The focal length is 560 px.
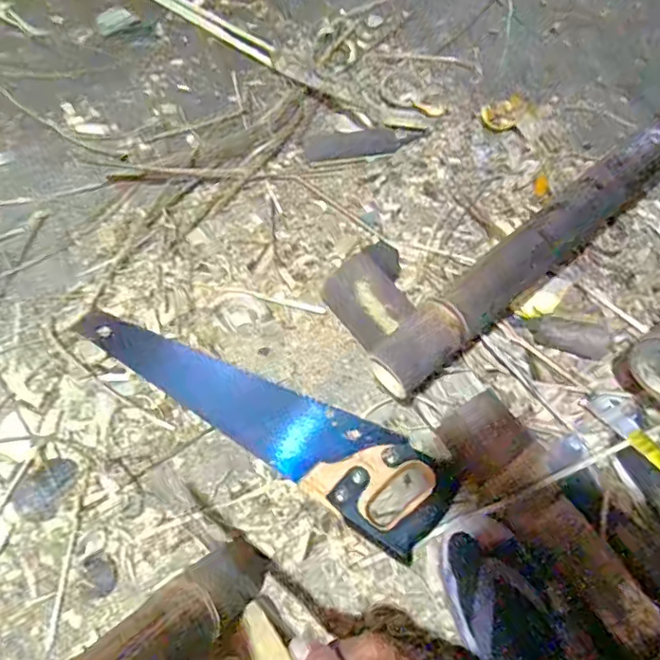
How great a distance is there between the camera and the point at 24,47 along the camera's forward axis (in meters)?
0.842

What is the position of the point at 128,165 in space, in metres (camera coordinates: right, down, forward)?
(-0.272, -0.222, 0.759)

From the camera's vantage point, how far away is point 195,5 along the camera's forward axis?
0.913 metres

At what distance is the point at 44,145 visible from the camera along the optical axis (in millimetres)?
765

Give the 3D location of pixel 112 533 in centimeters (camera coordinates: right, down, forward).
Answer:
(-22.1, 20.6, 57.0)

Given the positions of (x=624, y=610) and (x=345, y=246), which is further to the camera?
(x=345, y=246)

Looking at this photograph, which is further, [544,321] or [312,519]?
[544,321]

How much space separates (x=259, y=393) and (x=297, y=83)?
48.5 cm

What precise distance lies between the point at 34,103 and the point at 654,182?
34.93 inches

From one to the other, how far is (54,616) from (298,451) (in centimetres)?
28.0

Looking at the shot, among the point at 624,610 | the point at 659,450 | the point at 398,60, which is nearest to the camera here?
the point at 624,610

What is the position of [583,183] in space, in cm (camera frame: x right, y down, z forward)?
(35.5, -20.5, 78.6)

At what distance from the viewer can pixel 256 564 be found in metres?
0.568

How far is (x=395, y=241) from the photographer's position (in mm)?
740

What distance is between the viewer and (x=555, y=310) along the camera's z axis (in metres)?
0.703

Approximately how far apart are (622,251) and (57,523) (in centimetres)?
75.7

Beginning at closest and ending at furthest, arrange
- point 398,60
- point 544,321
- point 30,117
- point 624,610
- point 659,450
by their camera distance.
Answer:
point 624,610, point 659,450, point 544,321, point 30,117, point 398,60

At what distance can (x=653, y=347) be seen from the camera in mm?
576

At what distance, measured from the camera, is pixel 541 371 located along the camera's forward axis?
670 millimetres

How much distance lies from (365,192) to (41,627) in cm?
62.3

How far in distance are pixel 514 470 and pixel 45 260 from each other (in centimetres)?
60.7

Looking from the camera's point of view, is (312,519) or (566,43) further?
(566,43)

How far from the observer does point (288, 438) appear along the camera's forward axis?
24.36 inches
